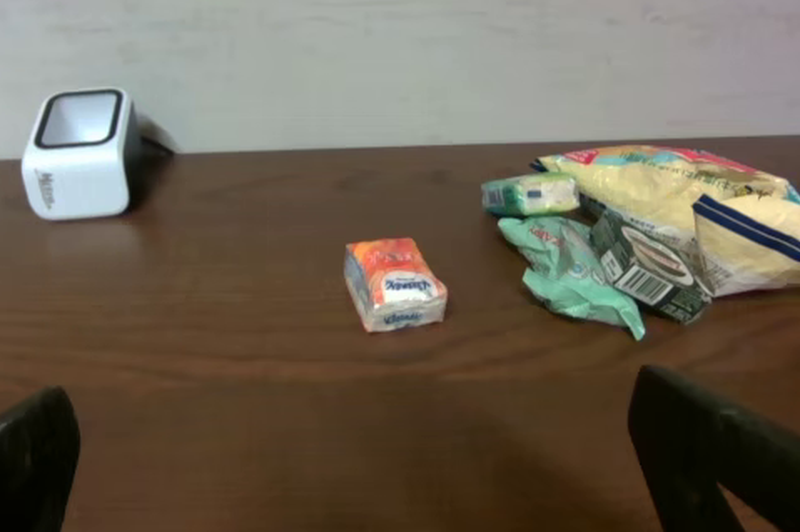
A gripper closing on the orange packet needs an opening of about 67 millimeters.
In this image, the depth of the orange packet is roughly 354 millimeters.
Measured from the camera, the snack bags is 392 millimeters away.
